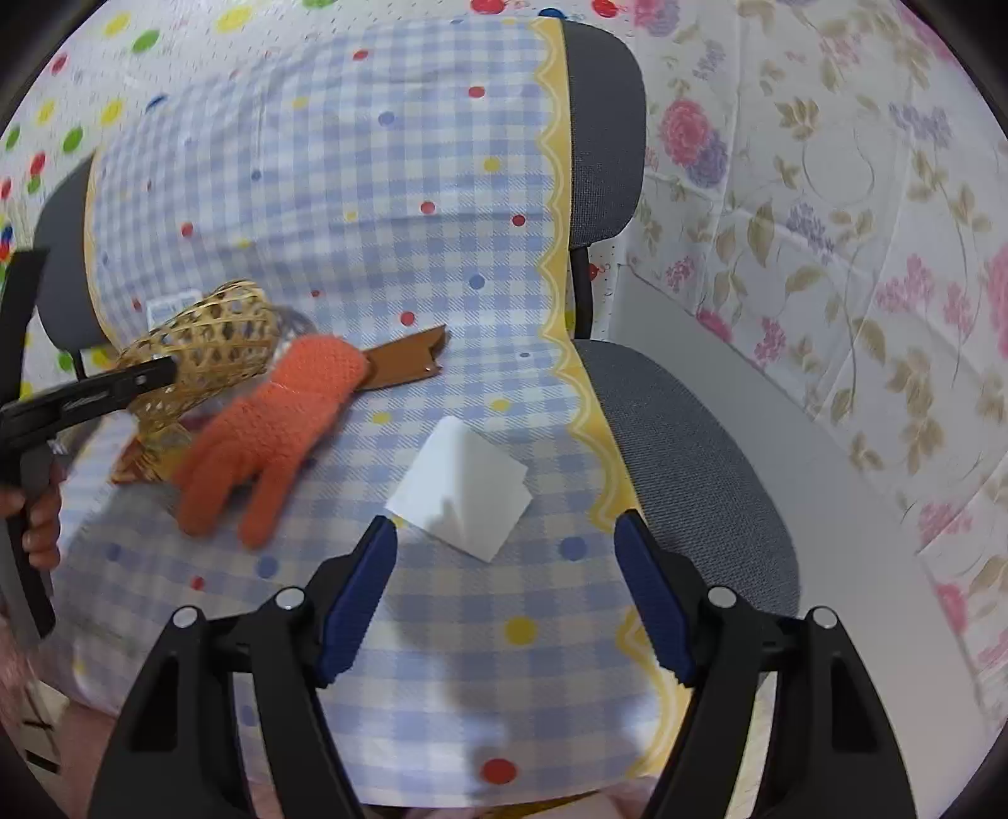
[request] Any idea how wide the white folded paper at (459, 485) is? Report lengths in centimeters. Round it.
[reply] Probably around 7 centimeters.
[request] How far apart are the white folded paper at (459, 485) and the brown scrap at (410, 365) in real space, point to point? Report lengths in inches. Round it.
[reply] Around 6 inches.
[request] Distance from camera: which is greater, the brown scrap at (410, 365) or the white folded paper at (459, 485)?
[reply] The brown scrap is the farther one.
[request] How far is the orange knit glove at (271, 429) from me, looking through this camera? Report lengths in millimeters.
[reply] Around 219 millimeters.
